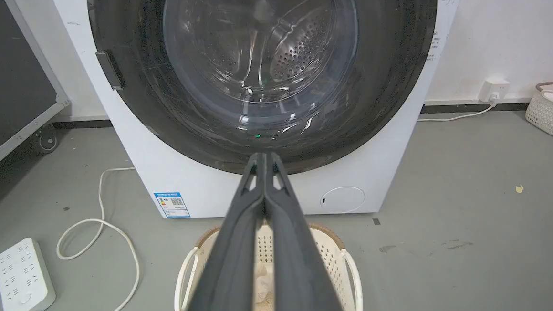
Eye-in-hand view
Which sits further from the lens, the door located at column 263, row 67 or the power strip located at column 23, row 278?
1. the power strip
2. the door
1
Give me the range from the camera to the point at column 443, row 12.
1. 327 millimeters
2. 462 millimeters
1
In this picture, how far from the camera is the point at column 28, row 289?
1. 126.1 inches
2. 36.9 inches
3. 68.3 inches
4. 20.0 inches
4
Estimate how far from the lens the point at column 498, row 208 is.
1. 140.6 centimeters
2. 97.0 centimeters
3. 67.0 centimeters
3
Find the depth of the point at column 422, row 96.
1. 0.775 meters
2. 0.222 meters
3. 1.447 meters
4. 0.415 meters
4
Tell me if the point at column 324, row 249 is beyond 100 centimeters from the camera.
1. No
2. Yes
1
